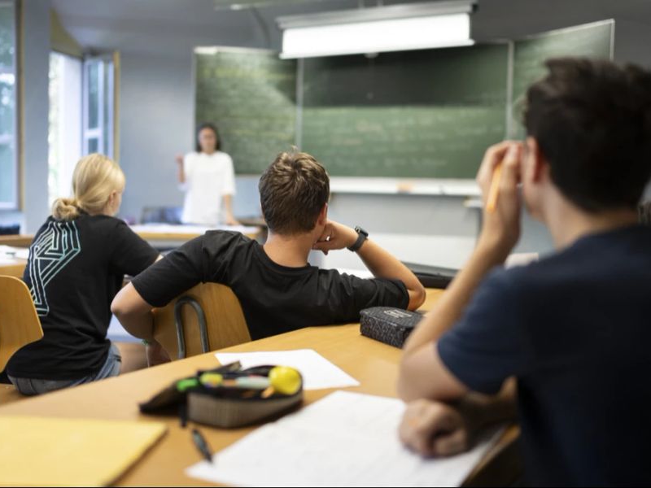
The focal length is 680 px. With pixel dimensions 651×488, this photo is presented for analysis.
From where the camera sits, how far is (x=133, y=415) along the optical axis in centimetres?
102

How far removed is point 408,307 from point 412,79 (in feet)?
14.9

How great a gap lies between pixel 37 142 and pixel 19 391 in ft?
19.2

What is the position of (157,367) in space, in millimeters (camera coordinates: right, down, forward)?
(-318, 233, 1297)

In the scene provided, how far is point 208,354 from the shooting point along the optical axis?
1.41 m

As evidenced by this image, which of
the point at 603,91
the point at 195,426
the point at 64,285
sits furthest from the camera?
the point at 64,285

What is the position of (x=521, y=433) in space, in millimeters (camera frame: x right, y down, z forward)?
(247, 239, 861)

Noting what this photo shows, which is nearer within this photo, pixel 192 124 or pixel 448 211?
pixel 448 211

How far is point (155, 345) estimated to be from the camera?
216 cm

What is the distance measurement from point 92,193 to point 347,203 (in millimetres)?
4353

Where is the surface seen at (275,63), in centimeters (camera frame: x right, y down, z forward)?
(-50, -180, 683)

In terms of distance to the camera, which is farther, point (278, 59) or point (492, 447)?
point (278, 59)

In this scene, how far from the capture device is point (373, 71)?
6336 millimetres

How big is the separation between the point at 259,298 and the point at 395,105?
4769mm

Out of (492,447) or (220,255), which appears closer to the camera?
(492,447)

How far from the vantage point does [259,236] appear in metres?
5.81

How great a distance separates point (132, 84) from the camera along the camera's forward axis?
8.46 meters

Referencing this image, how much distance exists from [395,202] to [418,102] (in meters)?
0.97

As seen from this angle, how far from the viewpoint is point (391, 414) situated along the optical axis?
104 centimetres

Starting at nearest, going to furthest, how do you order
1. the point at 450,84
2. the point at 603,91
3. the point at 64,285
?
the point at 603,91 → the point at 64,285 → the point at 450,84

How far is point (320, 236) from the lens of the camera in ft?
6.51

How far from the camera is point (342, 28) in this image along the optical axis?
632 cm

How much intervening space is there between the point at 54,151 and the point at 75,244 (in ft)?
23.6
